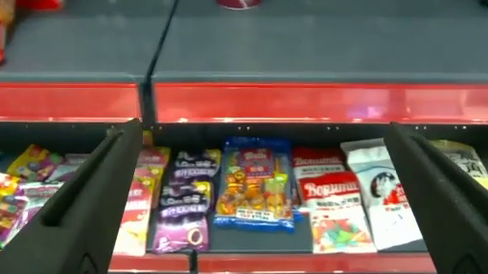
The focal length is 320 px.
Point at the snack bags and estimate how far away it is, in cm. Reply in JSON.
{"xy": [252, 183], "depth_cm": 68.6}
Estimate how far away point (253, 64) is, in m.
0.329
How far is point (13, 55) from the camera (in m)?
0.351
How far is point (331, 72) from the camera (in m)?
0.321
